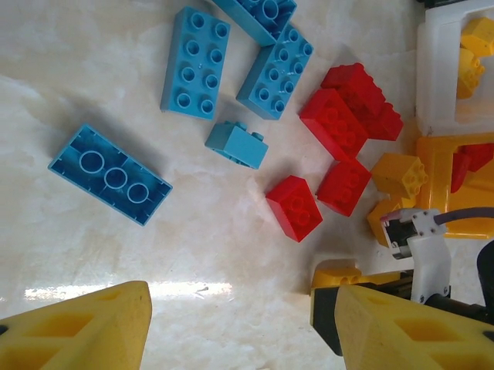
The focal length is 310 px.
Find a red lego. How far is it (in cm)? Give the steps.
Pixel: (292, 203)
Edges: (281, 182), (309, 232)
Apparent span = sqrt((309 - 281)^2 + (232 - 182)^2) = 57 px
Physical span: about 5.1 cm
Distance from the camera = focal length * physical span / apparent span = 310 * 5.1 / 57 = 27.7 cm
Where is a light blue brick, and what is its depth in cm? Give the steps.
Pixel: (199, 38)
Edges: (168, 58), (222, 67)
Apparent span = sqrt((222 - 168)^2 + (67 - 58)^2) = 55 px
Physical span: about 3.5 cm
Distance from the camera = focal length * physical span / apparent span = 310 * 3.5 / 55 = 19.7 cm
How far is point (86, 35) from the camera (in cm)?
17.6
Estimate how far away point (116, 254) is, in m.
0.21
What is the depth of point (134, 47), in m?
0.19
